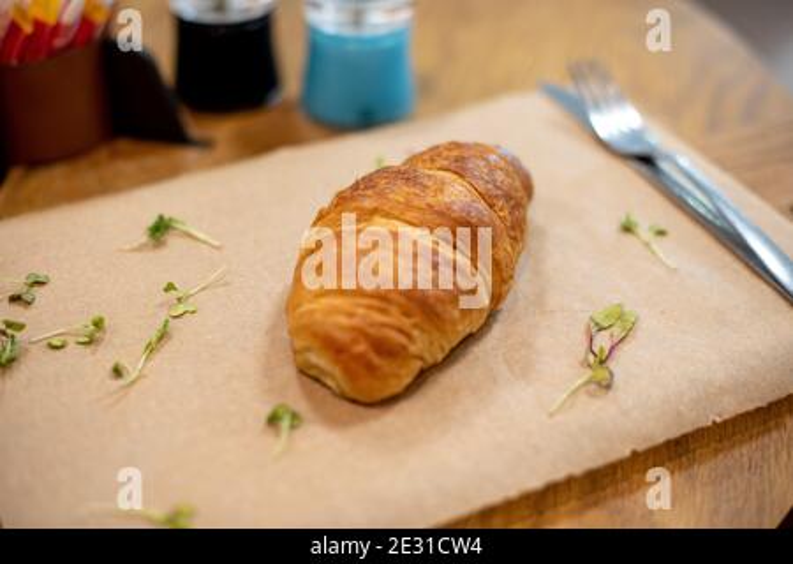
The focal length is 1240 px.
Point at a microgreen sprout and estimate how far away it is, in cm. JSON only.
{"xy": [601, 348], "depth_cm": 53.8}
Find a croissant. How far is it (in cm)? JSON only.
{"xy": [432, 245], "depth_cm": 52.3}
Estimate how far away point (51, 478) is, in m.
0.488
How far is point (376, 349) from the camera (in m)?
0.500
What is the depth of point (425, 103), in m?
0.753
